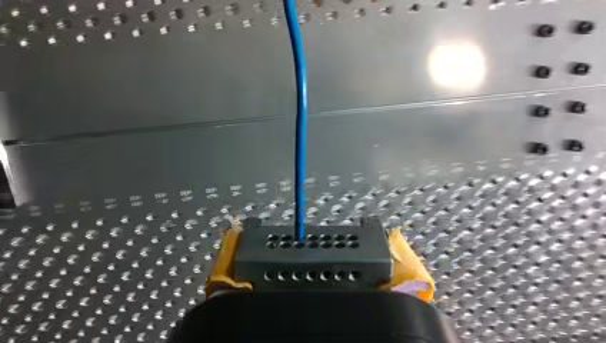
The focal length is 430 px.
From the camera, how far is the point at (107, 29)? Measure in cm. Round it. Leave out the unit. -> 31
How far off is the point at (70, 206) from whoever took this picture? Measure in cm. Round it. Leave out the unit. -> 34
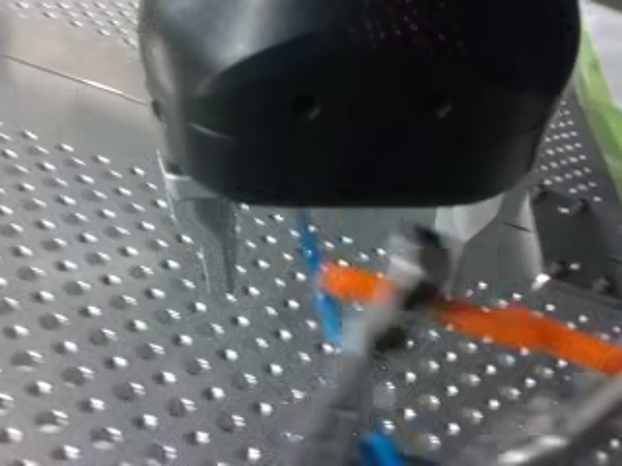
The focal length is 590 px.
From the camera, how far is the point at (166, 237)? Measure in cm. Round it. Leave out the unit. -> 29
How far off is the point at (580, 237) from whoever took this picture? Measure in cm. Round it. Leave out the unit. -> 39
